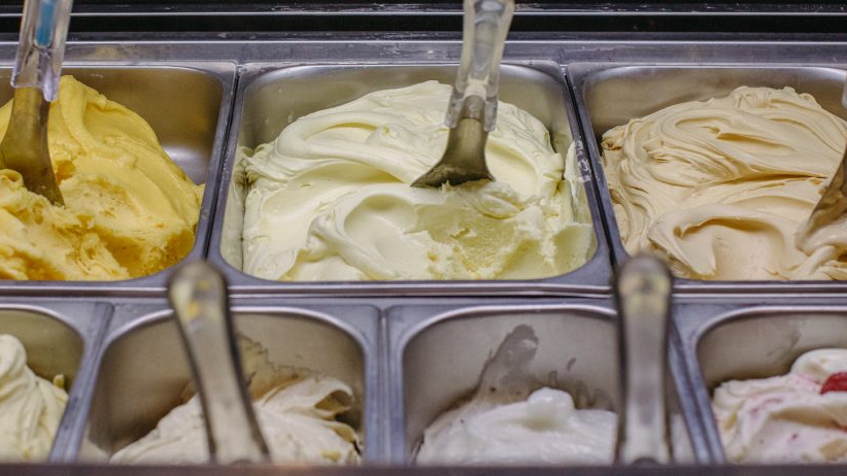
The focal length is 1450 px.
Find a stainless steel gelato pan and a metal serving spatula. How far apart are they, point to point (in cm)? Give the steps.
Stainless steel gelato pan: at (347, 83), depth ≈ 66.4 cm
Metal serving spatula: at (42, 51), depth ≈ 54.4 cm
Gap across the image ≈ 11.6 cm
Depth gap = 66.4 − 54.4 = 12.0 cm
Distance = √(gap across the image² + depth gap²) = √(11.6² + 12.0²) = 16.7 cm
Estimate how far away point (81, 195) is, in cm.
58.4
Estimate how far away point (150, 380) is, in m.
0.535
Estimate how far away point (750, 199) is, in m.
0.601
